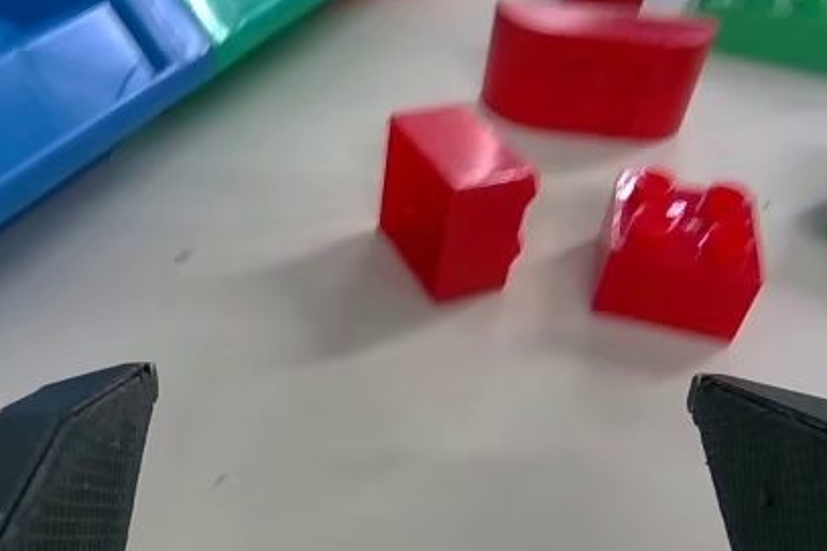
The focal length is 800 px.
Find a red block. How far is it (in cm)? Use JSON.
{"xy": [458, 190], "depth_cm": 16.2}
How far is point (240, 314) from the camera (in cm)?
17.5
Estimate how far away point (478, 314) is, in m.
0.180
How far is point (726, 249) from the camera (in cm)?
16.6
